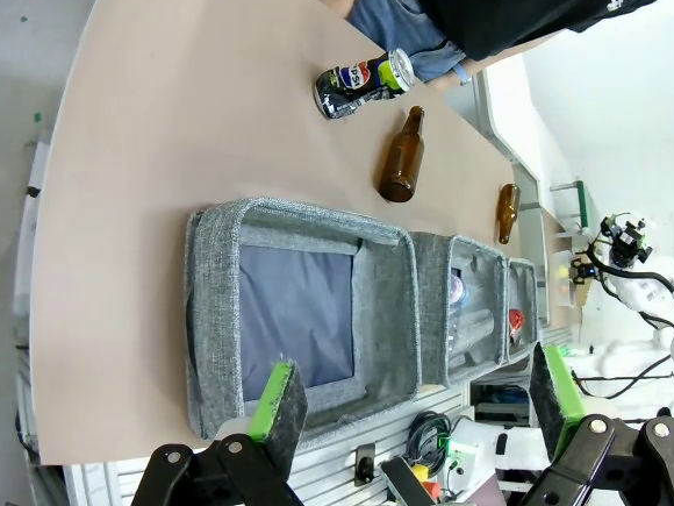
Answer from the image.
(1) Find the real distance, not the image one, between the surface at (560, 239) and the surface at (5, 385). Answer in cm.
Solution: 240.3 cm
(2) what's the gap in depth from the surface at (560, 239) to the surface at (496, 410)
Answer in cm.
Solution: 38.1 cm
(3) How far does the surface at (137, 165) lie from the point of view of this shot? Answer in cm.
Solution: 35.2 cm
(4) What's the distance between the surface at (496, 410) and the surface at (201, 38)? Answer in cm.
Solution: 260.6 cm
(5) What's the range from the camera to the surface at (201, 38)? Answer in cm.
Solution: 41.1 cm
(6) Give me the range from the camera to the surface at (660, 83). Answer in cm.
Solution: 213.7 cm
